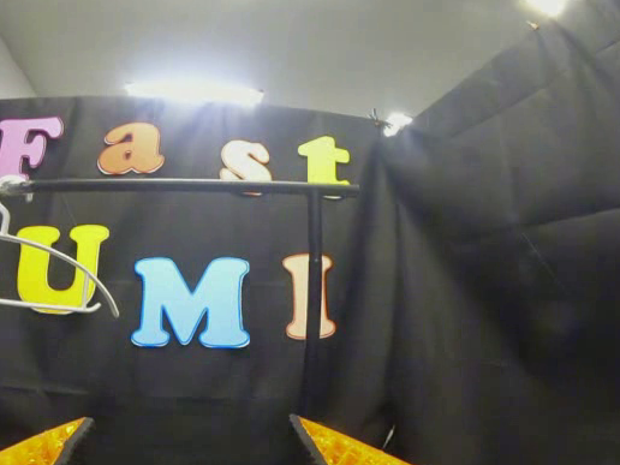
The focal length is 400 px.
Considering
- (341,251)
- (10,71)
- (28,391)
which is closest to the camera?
(28,391)

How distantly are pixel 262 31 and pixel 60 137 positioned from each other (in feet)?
5.81

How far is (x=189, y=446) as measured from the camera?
0.90 meters

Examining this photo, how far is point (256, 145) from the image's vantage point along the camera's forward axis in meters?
1.32

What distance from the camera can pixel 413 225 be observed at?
1.22m

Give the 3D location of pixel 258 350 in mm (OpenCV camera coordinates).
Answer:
(-136, 386, 1062)

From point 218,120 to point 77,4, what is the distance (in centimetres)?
161.2

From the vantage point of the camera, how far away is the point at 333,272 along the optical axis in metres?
1.20

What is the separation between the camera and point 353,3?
2072 mm

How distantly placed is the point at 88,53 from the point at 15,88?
71.7cm

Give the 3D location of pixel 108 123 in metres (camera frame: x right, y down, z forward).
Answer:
(-0.687, -0.464, 1.187)

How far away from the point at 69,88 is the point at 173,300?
261.7cm

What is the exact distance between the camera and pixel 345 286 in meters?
1.20

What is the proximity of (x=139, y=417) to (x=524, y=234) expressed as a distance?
1.12 meters

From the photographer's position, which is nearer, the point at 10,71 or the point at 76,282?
the point at 76,282

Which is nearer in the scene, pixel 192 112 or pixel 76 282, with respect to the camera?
pixel 76 282

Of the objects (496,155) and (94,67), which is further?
(94,67)

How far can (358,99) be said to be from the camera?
3.06 meters

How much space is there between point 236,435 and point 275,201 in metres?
0.83

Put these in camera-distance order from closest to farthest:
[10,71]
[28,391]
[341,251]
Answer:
[28,391] < [341,251] < [10,71]

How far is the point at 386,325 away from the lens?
3.721 feet

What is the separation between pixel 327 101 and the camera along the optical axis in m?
3.10

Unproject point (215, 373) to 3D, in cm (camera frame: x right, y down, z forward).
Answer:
(-25.1, 45.3, 99.9)
